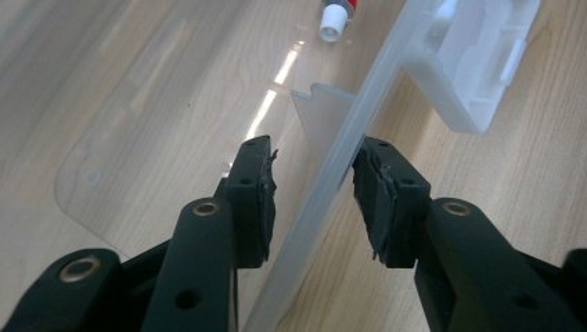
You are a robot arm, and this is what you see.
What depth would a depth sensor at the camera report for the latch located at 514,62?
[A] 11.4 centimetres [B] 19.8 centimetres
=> A
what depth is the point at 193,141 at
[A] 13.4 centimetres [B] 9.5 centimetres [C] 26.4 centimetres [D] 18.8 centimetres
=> D
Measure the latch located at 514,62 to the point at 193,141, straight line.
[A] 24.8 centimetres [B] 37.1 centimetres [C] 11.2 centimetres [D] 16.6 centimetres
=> D
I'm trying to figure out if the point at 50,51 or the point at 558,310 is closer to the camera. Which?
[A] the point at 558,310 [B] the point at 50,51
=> A
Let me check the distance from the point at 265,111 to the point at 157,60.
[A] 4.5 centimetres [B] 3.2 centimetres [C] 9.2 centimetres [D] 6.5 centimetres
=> C
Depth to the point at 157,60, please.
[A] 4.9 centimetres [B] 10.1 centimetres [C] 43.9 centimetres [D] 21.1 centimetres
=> D
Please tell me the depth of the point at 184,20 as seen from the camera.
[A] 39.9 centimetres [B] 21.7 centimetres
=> B
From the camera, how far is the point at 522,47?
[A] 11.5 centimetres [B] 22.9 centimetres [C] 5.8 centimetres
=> A
